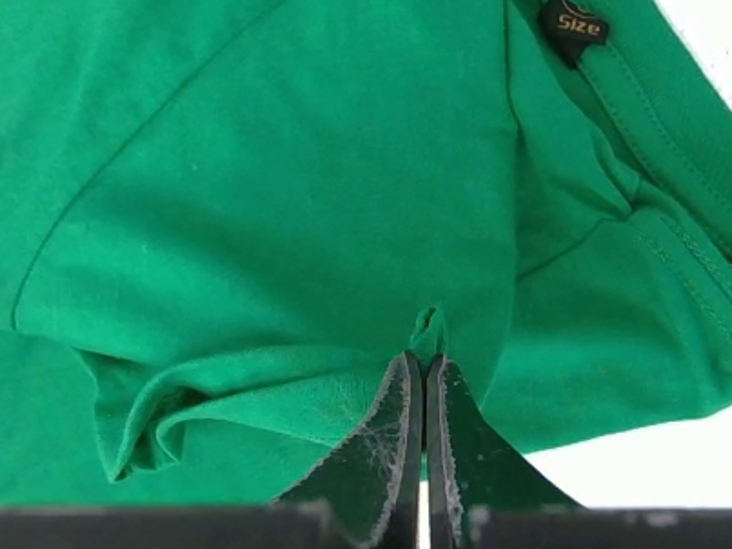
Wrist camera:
Q: Report the point-to-point distance between the size label @ (574, 24) and the collar @ (685, 140).
A: 41 mm.
Q: In this picture, how far from the camera is the collar @ (685, 140)?
A: 182 mm.
Q: will need to grip the size label @ (574, 24), how wide is it
A: 16 mm.
Q: From this vantage point, how far off is the size label @ (574, 24)?
A: 181 mm.
